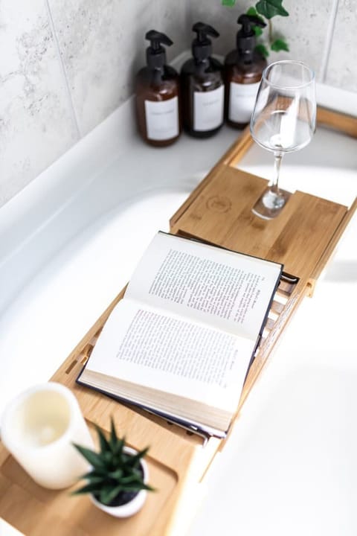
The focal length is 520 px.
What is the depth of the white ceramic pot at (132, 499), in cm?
55.0
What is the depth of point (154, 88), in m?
0.987
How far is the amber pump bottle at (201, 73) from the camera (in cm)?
100.7
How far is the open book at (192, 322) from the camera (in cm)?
70.0
